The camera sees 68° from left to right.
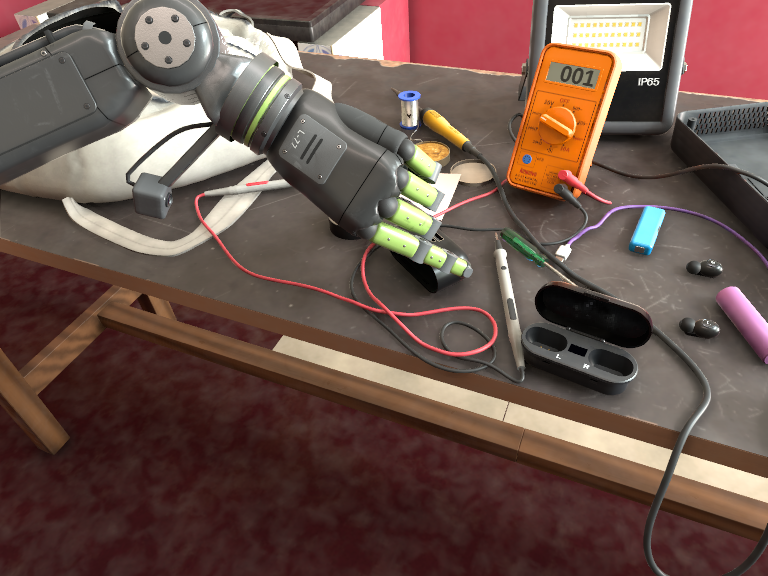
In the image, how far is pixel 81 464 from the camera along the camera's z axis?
1.261 metres

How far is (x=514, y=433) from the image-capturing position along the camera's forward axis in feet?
3.352

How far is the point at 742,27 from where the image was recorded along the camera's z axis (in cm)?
134.1

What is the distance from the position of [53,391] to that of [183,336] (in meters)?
0.441

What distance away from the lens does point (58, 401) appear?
139.3cm

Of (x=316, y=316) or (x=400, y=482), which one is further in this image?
(x=400, y=482)

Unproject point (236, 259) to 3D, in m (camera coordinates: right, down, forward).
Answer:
(-0.138, -0.027, 0.539)

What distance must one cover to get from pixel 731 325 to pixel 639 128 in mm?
283

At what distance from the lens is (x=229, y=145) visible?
623 mm

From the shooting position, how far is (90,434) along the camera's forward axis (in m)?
1.317

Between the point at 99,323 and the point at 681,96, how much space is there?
4.071 ft

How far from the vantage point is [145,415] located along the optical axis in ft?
4.417

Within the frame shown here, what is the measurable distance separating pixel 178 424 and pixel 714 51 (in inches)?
61.27

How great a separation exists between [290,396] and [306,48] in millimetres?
804

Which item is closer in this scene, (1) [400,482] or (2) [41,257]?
(2) [41,257]

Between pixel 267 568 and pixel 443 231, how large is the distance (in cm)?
82.6

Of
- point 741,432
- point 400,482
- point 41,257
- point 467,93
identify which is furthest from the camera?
point 400,482

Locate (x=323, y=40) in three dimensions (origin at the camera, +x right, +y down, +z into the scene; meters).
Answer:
(-0.137, -0.561, 1.302)

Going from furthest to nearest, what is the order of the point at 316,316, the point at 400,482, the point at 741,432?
the point at 400,482, the point at 316,316, the point at 741,432

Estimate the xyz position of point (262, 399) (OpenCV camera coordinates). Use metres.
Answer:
(-0.287, 0.264, 1.359)

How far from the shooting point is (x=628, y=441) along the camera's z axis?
47.90 inches

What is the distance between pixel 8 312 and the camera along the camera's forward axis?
5.380 feet

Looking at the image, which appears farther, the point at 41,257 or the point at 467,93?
the point at 467,93
